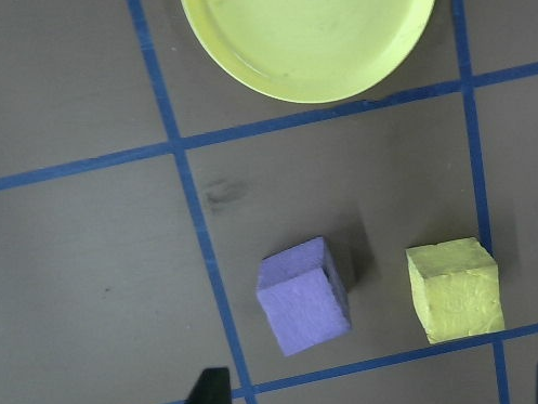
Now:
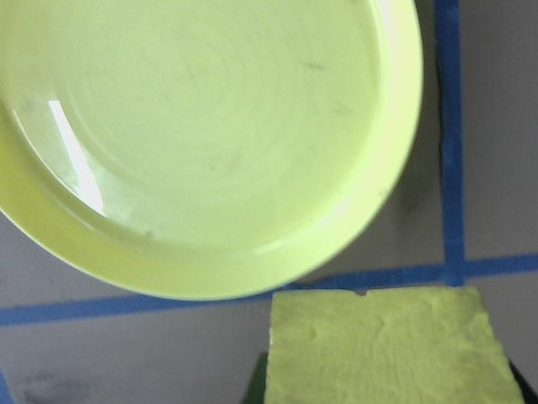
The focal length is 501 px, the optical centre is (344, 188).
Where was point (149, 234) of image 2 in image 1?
[287, 74]
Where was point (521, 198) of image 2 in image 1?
[499, 36]
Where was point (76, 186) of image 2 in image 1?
[246, 47]
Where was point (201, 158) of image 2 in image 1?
[316, 24]
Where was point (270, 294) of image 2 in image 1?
[356, 112]
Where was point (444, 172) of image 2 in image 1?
[453, 23]
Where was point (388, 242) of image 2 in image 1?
[424, 71]
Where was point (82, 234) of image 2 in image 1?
[252, 72]
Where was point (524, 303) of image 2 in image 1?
[510, 106]
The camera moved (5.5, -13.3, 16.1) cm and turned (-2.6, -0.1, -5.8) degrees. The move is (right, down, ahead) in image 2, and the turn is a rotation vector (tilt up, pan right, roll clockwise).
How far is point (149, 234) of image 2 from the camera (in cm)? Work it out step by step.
Match in image 1: (287, 74)
Lens distortion: small
Corrected for the turn = (287, 74) rotated by (2.6, 0.1, 5.8) degrees = (300, 45)
Disparity in y = 45 − 234 = -189 px
Pixels from centre = 45 − 188 = -143 px
Depth = (focal length × move down − pixels from centre × move ahead) / disparity = (501 × (-13.3) − (-143) × 16.1) / (-189) = (-6663.3 − (-2302.3)) / (-189) = -4361 / (-189) = 23.1 cm
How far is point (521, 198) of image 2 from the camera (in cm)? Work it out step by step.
Match in image 1: (499, 36)
Lens distortion: small
Corrected for the turn = (499, 36) rotated by (2.6, 0.1, 5.8) degrees = (518, 28)
Disparity in y = 28 − 198 = -170 px
Pixels from centre = 28 − 188 = -160 px
Depth = (focal length × move down − pixels from centre × move ahead) / disparity = (501 × (-13.3) − (-160) × 16.1) / (-170) = (-6663.3 − (-2576)) / (-170) = -4087.3 / (-170) = 24.0 cm
